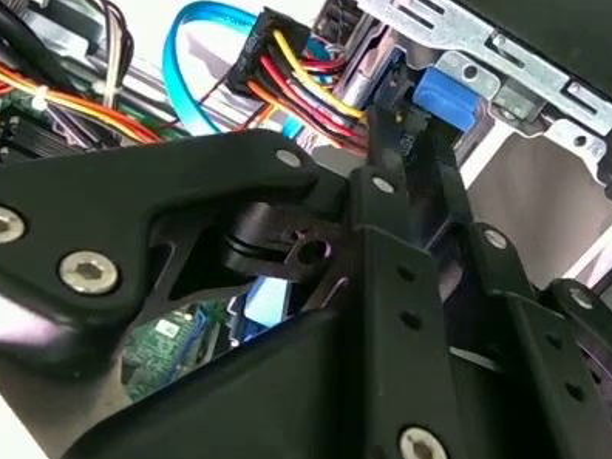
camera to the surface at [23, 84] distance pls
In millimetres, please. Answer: 228 millimetres.
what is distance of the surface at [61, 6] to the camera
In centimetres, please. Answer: 30.6 centimetres.
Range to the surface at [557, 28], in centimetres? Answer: 12.7 centimetres.
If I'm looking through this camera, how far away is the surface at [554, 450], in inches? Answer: 2.9 inches.
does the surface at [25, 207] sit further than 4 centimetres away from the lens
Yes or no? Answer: Yes.
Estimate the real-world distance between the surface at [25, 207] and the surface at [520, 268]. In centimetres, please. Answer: 8.5 centimetres.
